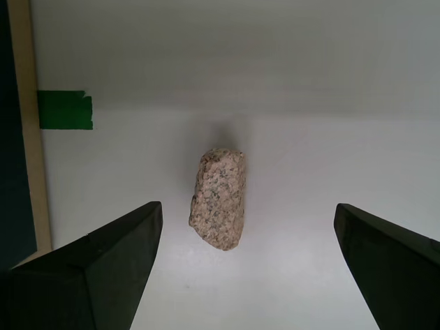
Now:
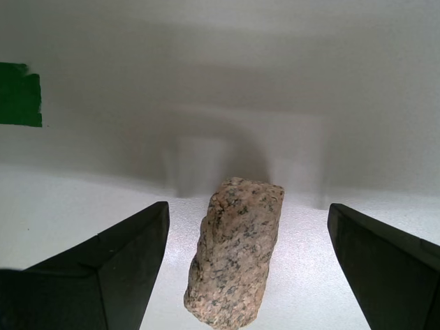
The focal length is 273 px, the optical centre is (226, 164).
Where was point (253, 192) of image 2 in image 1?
[223, 151]
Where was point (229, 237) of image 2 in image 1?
[211, 176]
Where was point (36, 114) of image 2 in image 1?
[89, 121]
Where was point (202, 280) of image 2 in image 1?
[197, 203]
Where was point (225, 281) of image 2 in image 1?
[211, 206]
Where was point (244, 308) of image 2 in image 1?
[226, 231]
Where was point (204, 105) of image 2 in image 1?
[195, 108]
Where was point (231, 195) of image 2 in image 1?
[211, 154]
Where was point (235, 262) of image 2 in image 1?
[216, 194]
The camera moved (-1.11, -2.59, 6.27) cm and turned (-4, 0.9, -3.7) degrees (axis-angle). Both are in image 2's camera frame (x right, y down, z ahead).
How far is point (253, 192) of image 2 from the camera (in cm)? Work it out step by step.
In image 1: (223, 151)
Lens distortion: small
With the camera's turn undone = (223, 151) rotated by (4, -0.9, 3.7) degrees = (220, 132)
Parallax in y = 132 - 192 = -60 px
Pixels from centre = 132 - 164 = -32 px
Depth = (focal length * move down - pixels from centre * move ahead) / parallax = (273 * (-2.59) - (-32) * 6.27) / (-60) = (-707.07 - (-200.64)) / (-60) = -506.43 / (-60) = 8.4 cm
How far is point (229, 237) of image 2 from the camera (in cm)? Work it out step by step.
In image 1: (211, 176)
Lens distortion: small
With the camera's turn undone = (211, 176) rotated by (4, -0.9, 3.7) degrees = (207, 156)
Parallax in y = 156 - 237 = -81 px
Pixels from centre = 156 - 164 = -8 px
Depth = (focal length * move down - pixels from centre * move ahead) / parallax = (273 * (-2.59) - (-8) * 6.27) / (-81) = (-707.07 - (-50.16)) / (-81) = -656.91 / (-81) = 8.1 cm
